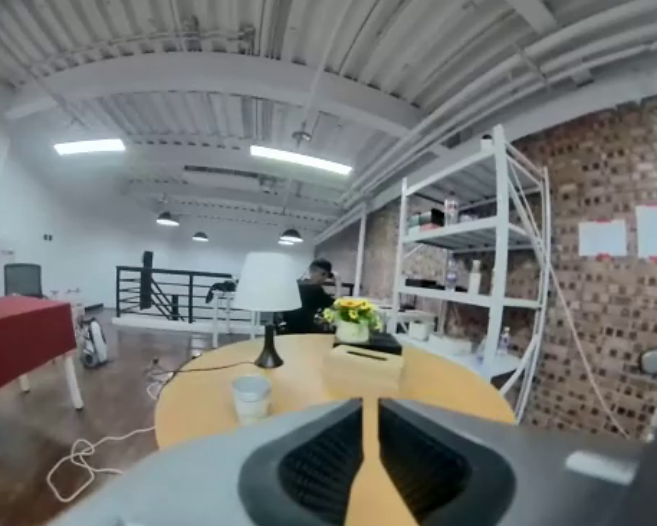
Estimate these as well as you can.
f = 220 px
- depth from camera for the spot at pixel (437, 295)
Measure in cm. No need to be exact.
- 119 cm.
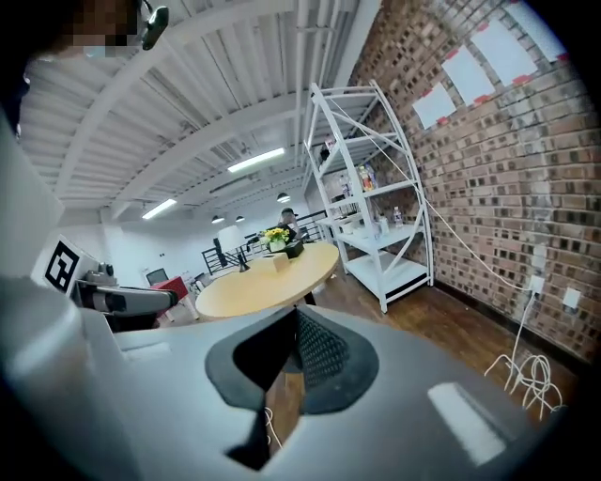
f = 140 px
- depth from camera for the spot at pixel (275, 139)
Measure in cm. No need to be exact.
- 271 cm.
